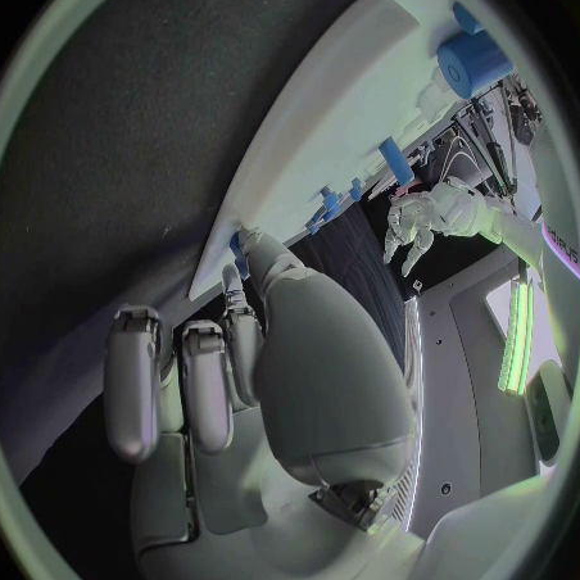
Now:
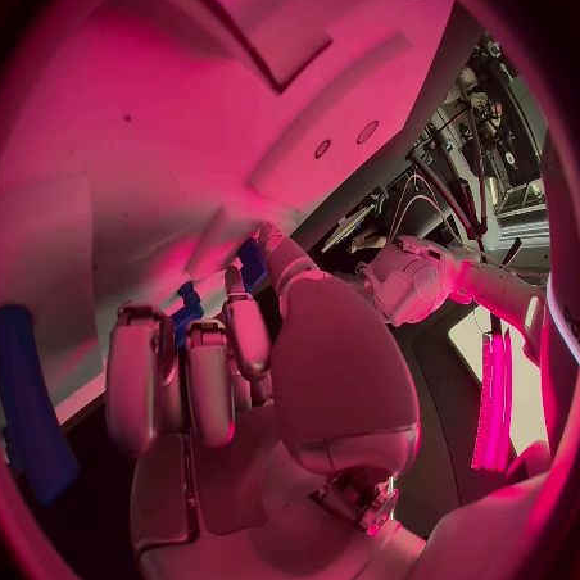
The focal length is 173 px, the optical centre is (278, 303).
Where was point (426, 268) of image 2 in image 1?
[463, 197]
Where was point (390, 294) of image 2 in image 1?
[442, 208]
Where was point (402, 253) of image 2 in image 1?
[448, 187]
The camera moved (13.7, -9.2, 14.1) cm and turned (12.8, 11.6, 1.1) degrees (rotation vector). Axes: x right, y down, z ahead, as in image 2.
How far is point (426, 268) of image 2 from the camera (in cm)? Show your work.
Same point in image 1: (463, 197)
Lens distortion: too large to triangulate
Estimated depth ≈ 18.6 cm
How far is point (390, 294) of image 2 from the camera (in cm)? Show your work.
Same point in image 1: (442, 208)
Lens distortion: too large to triangulate
Estimated depth ≈ 19.9 cm
